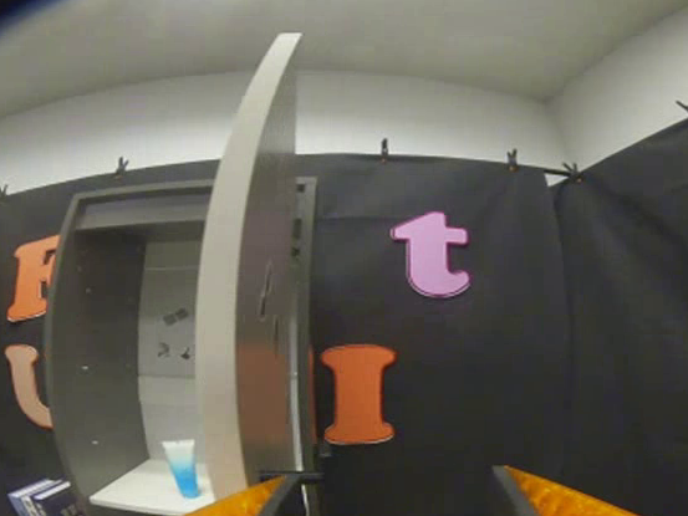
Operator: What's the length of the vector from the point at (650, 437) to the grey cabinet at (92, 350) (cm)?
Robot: 125.1
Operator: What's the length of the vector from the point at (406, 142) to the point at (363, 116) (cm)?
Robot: 26.7
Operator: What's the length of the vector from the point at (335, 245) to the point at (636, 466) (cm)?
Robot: 103.1
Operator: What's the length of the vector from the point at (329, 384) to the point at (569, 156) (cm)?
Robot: 200.7
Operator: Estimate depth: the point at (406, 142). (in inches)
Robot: 76.1
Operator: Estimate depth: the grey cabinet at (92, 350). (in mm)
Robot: 616
